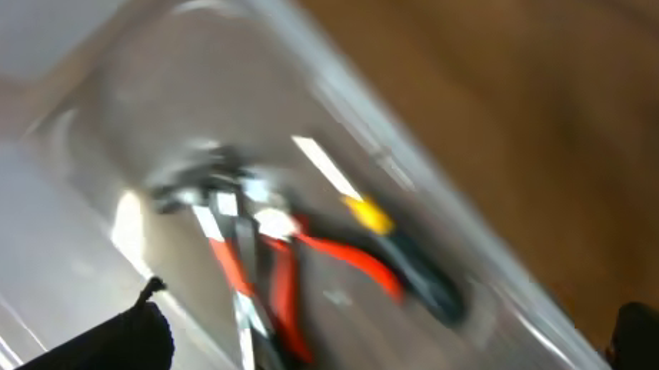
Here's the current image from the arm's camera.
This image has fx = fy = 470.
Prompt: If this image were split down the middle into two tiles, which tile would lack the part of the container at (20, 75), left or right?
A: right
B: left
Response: A

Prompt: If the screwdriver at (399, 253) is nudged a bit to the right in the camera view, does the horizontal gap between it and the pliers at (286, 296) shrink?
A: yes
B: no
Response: B

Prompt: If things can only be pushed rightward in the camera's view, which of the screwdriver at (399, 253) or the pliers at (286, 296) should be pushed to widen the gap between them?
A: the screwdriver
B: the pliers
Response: A

